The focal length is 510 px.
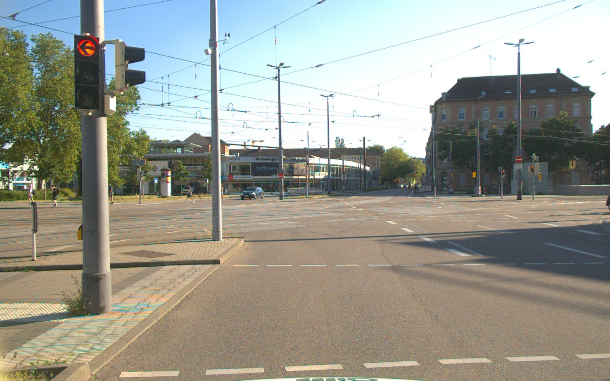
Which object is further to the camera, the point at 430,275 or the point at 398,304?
the point at 430,275

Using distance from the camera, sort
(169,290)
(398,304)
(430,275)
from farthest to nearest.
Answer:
(430,275), (169,290), (398,304)

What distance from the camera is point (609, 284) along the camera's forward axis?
858cm

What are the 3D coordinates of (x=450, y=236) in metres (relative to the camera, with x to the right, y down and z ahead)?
(4.52, 1.51, 16.51)

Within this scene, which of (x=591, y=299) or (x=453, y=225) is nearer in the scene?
(x=591, y=299)

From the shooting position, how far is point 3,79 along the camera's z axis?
52075 millimetres

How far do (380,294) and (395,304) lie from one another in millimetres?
670

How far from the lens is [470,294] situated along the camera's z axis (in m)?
7.64

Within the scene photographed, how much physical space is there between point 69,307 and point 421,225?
609 inches

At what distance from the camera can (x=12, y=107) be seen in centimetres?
5459

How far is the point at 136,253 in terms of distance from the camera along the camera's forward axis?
439 inches

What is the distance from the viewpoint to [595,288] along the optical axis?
8.20 m

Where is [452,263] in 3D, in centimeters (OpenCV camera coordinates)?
(305, 155, 1095)

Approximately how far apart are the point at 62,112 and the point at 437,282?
239 ft

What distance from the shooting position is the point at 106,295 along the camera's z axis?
20.2ft

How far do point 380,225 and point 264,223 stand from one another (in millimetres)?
4704

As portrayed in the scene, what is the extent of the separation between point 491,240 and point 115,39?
1272 centimetres

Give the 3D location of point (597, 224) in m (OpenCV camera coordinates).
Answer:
(12.14, 1.48, 21.66)

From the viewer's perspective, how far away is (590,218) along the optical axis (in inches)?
967

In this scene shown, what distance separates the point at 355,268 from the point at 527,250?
561 cm

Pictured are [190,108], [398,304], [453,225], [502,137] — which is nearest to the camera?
[398,304]

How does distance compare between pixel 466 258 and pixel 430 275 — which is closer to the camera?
pixel 430 275

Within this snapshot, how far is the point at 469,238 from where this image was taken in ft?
52.5
